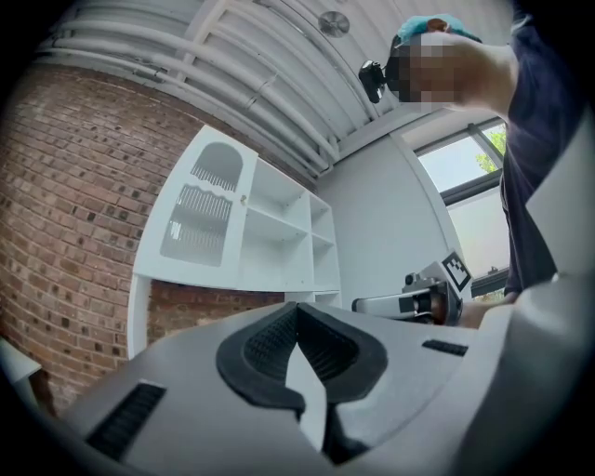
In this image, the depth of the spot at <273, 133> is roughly 1107mm.
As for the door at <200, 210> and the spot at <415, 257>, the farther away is the spot at <415, 257>.
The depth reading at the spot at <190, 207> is 400mm.
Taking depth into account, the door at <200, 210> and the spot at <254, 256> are 409mm apart.
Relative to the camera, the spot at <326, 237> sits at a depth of 1045mm.
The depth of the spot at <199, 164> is 428mm.
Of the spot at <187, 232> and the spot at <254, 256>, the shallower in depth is the spot at <187, 232>.
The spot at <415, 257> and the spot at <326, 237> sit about 672mm from each other.
